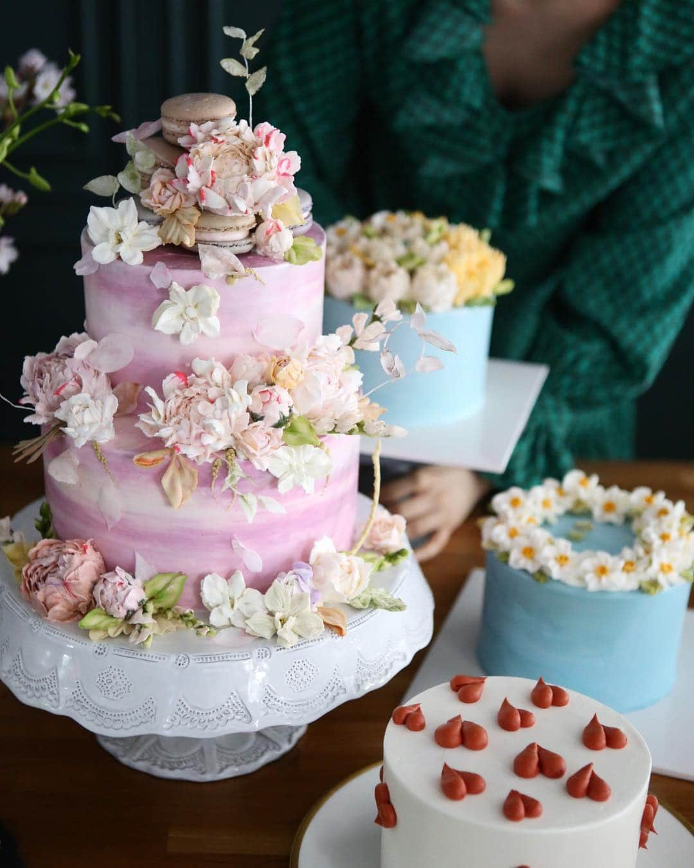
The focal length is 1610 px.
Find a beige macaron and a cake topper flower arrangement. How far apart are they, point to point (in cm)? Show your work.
Beige macaron: at (193, 113), depth ~ 96.2 cm
Cake topper flower arrangement: at (205, 185), depth ~ 95.3 cm
Difference in the image plane ~ 4.5 cm
Depth difference = 96.2 - 95.3 = 0.9 cm
Straight-line distance = sqrt(difference in the image plane**2 + depth difference**2) = sqrt(4.5**2 + 0.9**2) = 4.6 cm
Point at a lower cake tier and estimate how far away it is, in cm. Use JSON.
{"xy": [200, 514], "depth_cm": 99.4}
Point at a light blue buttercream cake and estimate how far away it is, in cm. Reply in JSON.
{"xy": [431, 386], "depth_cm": 132.8}
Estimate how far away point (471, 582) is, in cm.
137.5
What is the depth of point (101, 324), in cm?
100.6
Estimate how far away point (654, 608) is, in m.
1.167
